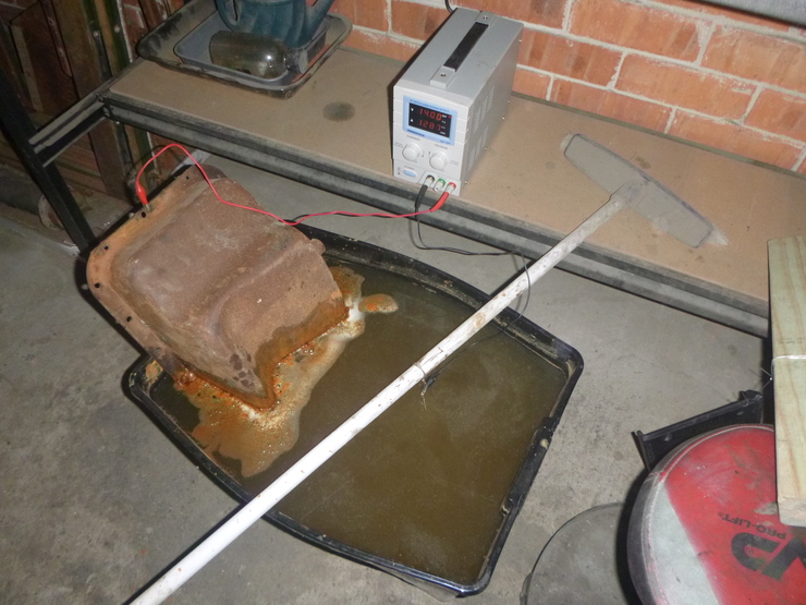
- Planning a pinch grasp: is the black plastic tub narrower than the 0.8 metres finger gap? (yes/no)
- Yes.
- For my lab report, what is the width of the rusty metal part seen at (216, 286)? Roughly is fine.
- About 0.27 metres.
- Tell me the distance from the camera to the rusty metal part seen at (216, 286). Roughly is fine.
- About 1.01 metres.
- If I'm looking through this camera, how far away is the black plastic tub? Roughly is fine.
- About 1.10 metres.
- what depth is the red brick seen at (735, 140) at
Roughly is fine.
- About 1.23 metres.
